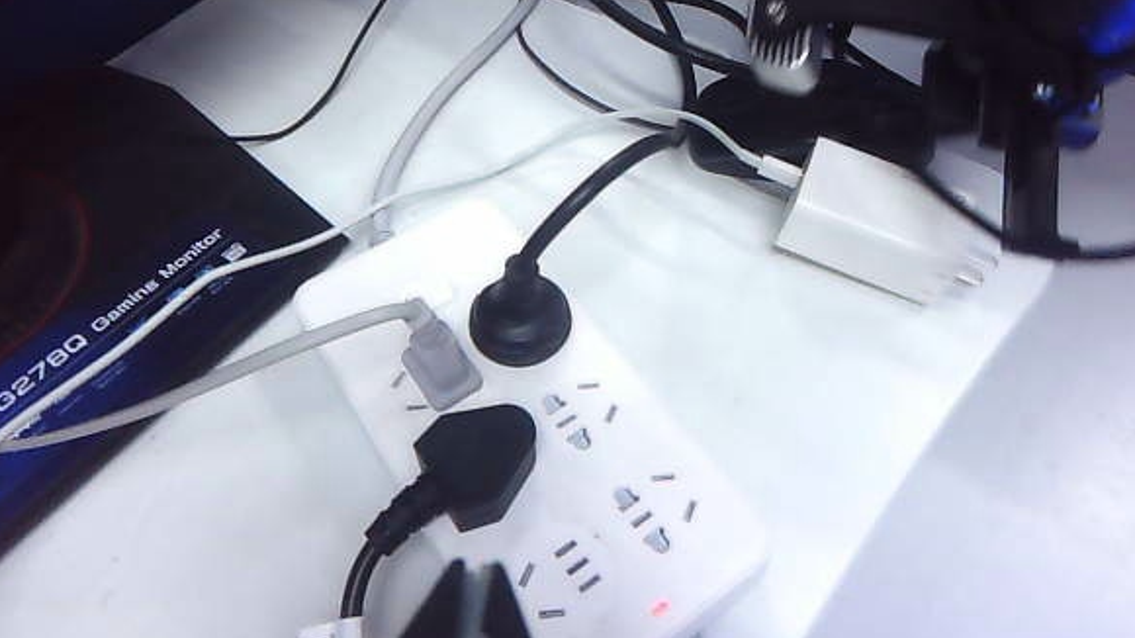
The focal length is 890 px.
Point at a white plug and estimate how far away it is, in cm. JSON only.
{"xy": [865, 220], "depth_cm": 35.0}
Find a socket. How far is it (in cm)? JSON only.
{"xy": [627, 541], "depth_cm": 28.1}
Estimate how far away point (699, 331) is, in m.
0.366
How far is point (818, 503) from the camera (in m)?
0.317
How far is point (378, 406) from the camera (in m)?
0.317
